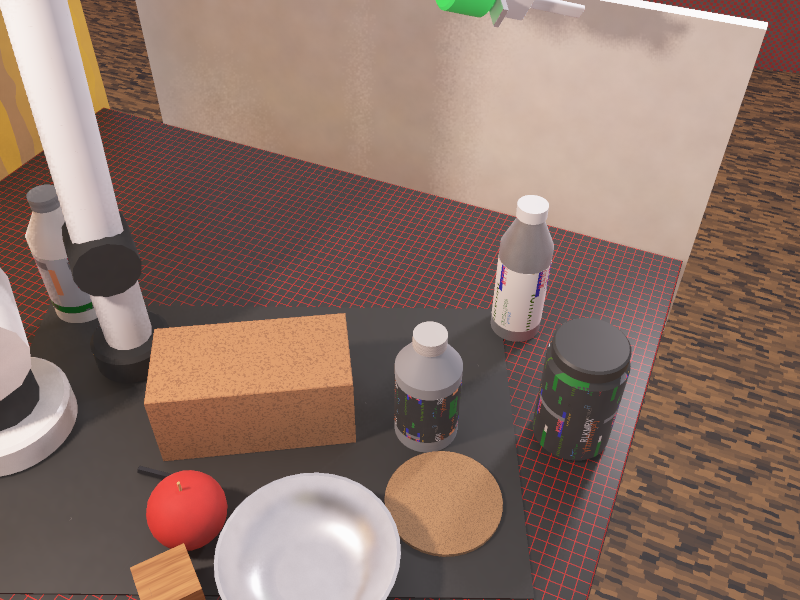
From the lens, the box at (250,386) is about 684 millimeters away.
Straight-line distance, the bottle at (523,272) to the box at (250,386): 286 millimeters.
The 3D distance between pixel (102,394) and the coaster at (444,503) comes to 358 millimeters.
